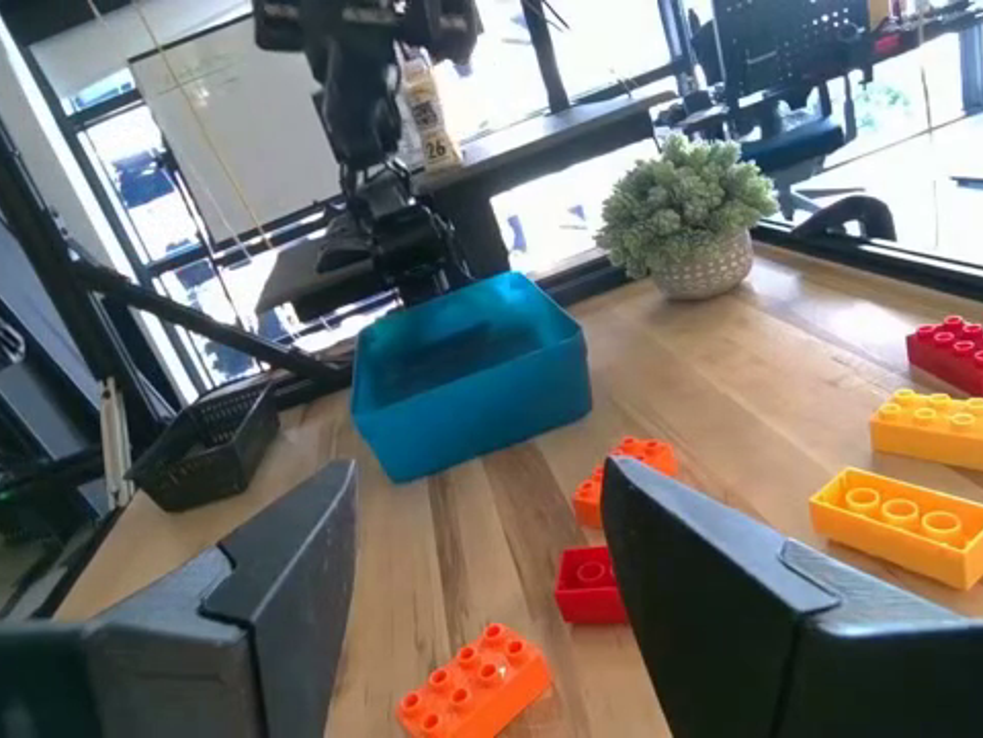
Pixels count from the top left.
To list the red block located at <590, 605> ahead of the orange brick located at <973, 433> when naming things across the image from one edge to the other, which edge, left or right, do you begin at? left
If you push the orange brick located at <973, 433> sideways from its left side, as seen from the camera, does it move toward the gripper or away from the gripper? away from the gripper
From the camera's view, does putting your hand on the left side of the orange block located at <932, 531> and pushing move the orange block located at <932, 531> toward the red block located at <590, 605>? no
